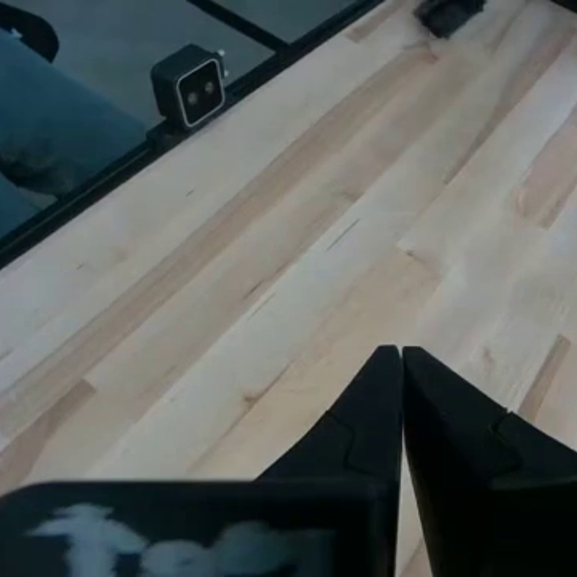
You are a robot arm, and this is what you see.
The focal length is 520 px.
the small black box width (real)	0.058 meters.
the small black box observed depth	0.378 meters.
